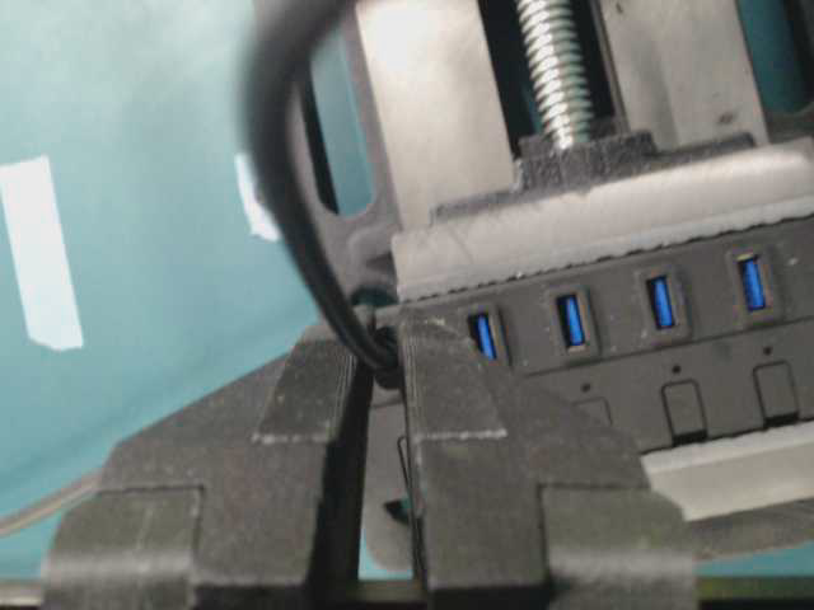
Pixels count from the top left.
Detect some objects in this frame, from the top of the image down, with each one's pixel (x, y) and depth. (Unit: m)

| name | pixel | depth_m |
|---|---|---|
| white tape strip | [27, 192] | 0.266 |
| white tape strip | [261, 221] | 0.259 |

